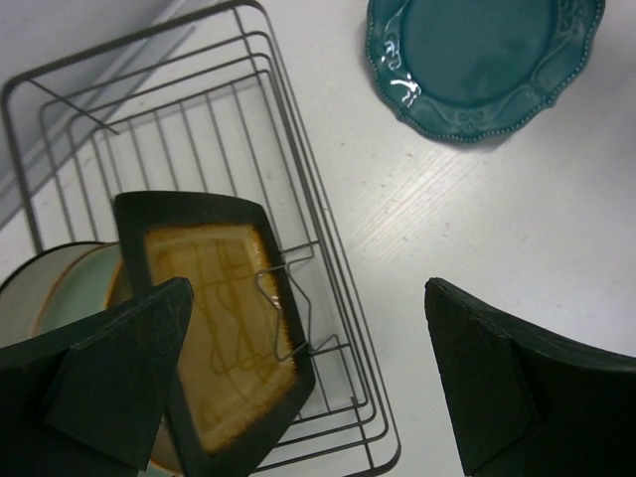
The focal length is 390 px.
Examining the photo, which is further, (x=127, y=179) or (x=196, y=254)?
(x=127, y=179)

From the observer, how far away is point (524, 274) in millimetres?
399

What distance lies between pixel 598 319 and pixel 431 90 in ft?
0.952

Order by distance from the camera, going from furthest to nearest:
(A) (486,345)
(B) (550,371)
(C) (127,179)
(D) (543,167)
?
(C) (127,179) → (D) (543,167) → (A) (486,345) → (B) (550,371)

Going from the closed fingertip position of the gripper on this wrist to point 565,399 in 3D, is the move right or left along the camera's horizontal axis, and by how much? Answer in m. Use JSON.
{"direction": "right", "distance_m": 0.046}

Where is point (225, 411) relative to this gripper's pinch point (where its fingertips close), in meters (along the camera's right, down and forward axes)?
(-0.058, 0.097, 0.111)

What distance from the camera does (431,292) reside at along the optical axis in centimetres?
13.9

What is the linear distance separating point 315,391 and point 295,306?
9.4 cm

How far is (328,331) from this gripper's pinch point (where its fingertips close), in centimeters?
27.3

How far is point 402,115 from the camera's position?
41.2 centimetres

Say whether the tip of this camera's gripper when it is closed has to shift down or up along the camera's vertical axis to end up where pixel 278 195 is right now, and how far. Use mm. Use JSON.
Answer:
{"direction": "up", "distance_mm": 68}

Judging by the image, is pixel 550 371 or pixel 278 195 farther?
pixel 278 195

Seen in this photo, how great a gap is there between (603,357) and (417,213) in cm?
34.5

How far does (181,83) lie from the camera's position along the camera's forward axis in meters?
0.434

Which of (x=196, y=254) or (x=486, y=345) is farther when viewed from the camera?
(x=196, y=254)

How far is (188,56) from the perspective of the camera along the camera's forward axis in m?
0.396

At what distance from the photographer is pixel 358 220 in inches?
16.31

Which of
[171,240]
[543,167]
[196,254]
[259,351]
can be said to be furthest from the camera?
[543,167]

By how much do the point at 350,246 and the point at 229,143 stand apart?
17.5 cm

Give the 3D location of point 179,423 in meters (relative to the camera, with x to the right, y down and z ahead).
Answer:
(-0.079, 0.101, 0.215)

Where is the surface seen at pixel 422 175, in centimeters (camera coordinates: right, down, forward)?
(10.8, -7.2, 41.0)

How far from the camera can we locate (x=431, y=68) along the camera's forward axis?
399mm

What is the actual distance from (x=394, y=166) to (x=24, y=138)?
423 millimetres

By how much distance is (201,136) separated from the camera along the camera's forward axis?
0.429m

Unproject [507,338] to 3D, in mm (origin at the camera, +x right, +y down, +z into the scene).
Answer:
(41, 21, 85)

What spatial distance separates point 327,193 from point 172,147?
18.1 centimetres

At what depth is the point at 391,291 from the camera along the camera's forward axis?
40.9 cm
